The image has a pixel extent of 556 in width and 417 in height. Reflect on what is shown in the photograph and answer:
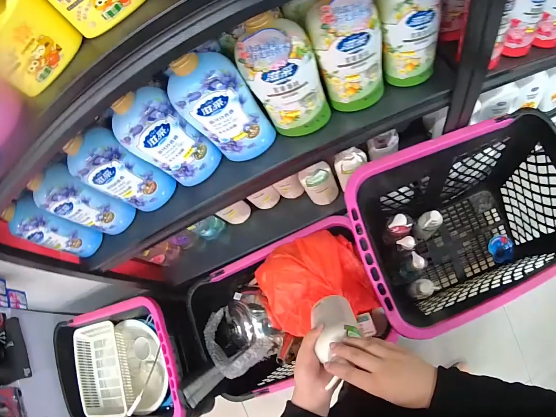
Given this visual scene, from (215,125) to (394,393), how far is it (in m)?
0.425

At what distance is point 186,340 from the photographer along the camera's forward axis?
0.846m

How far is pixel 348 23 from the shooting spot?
34.9 cm

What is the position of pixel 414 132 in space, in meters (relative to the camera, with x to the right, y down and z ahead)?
(0.372, -0.215, 0.818)

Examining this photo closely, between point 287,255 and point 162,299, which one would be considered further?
point 162,299

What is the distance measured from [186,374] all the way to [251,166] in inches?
22.36

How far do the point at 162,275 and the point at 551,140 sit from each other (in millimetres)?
1069

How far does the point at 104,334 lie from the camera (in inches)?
36.83

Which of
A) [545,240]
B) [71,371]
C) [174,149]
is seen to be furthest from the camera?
[71,371]

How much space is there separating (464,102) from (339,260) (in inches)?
17.99

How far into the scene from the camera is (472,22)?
1.113ft

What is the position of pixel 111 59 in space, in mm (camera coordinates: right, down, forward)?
(-168, -148, 264)

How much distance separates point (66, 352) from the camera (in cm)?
87.5

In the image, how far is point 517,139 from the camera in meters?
0.639

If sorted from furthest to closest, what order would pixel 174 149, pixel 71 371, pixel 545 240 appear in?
1. pixel 71 371
2. pixel 545 240
3. pixel 174 149

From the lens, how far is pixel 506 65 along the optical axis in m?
0.471

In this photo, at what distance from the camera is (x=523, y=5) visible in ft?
1.144

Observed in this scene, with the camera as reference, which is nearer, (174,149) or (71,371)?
(174,149)

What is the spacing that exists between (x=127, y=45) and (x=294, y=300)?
656 mm

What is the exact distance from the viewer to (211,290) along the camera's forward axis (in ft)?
3.034

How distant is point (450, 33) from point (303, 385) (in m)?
0.652

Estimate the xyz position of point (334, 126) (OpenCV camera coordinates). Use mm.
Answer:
(98, -145, 553)
